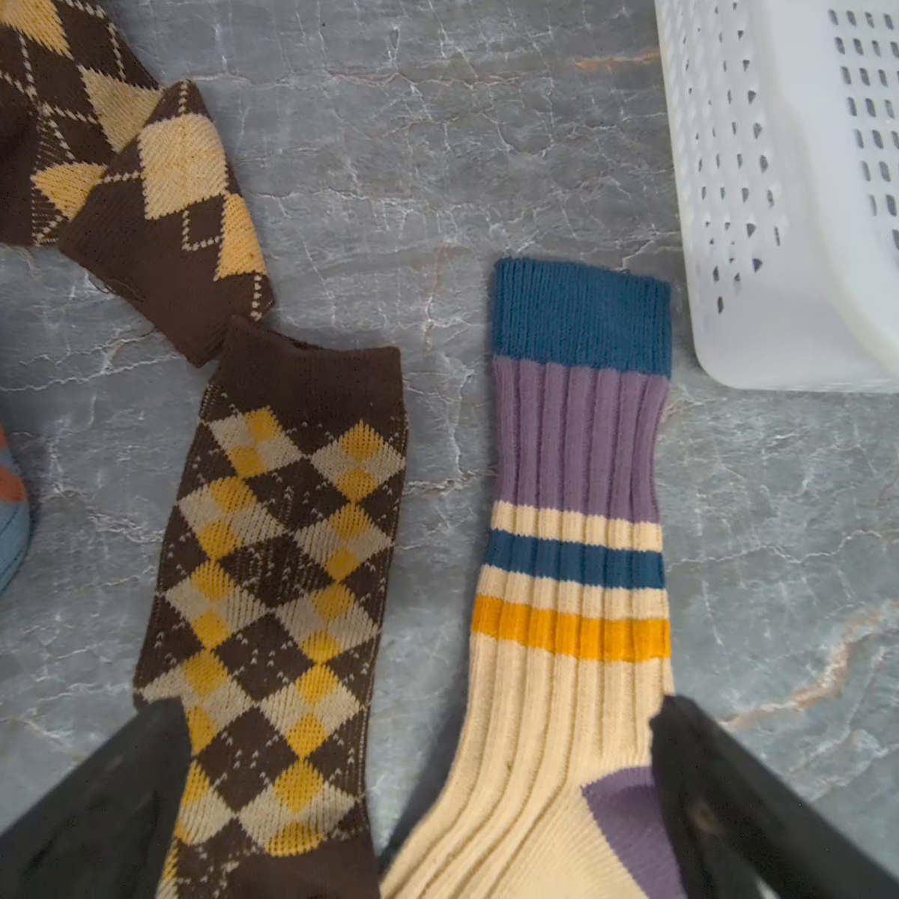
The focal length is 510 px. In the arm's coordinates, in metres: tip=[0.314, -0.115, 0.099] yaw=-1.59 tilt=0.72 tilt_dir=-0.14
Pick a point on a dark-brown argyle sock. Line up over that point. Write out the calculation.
Dark-brown argyle sock: at (264, 628)
Where the gripper would land: (383, 657)
Gap right in the picture ≈ -0.041 m
Gap up in the picture ≈ 0.010 m
Picture right, in the arm's axes = (cos(yaw), sin(yaw)) = (cos(-1.59), sin(-1.59)) = (-0.019, -1.000)
Picture up, in the arm's axes = (-sin(yaw), cos(yaw)) = (1.000, -0.019)
Move = gap right × picture right + gap up × picture up = -0.041 × (-0.019, -1.000) + 0.010 × (1.000, -0.019) = (0.011, 0.041) m
New position = tip + move = (0.314, -0.115) + (0.011, 0.041) = (0.325, -0.074) m
Distance to move = √(0.011² + 0.041²) = 0.042 m
Lined up before the move (within 0.02 m)? 0.042 ≥ 0.02, so no
